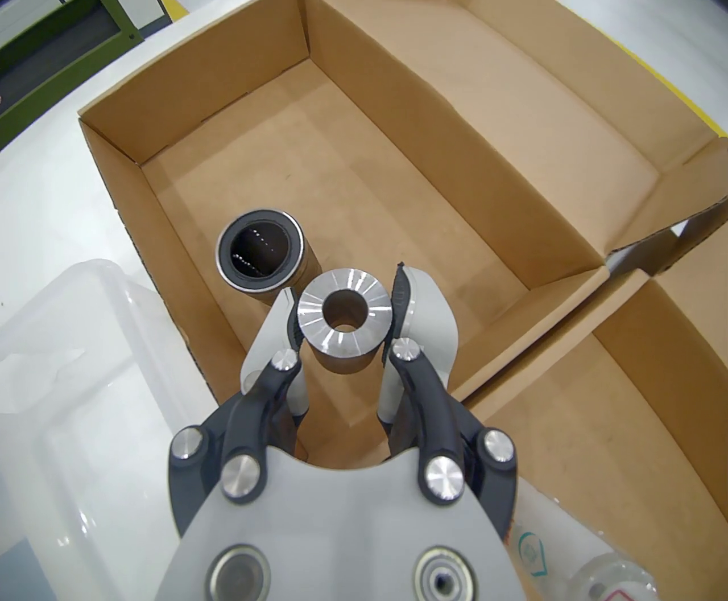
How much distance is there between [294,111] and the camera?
25.2 centimetres

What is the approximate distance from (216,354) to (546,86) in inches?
14.07

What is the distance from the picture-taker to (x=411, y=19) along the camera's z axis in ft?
0.71

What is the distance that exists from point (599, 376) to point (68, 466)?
416 millimetres

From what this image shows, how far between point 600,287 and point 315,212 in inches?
7.84

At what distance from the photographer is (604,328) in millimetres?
177

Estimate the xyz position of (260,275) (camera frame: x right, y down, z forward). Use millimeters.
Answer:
(-59, -7, 170)

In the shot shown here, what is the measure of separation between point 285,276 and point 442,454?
4.35 inches

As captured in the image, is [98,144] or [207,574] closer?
[207,574]

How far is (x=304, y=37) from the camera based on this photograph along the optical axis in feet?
0.82

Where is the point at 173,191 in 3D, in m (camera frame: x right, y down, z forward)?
(-0.165, -0.086, 0.241)

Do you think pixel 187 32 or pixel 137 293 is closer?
pixel 137 293

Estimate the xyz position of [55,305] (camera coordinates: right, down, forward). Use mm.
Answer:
(-155, 10, 131)

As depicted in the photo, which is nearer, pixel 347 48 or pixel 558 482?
pixel 558 482

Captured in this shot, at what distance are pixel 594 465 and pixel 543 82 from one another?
0.33m

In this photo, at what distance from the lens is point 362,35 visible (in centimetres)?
19.1

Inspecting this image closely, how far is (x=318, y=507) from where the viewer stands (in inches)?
2.06

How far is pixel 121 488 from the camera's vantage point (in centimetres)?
19.1

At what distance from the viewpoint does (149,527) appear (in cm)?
18.4

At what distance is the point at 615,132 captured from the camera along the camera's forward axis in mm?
236

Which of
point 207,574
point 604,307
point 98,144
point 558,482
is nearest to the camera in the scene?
point 207,574

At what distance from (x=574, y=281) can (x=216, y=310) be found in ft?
0.78

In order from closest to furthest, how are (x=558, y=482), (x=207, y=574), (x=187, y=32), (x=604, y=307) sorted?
(x=207, y=574) → (x=604, y=307) → (x=558, y=482) → (x=187, y=32)
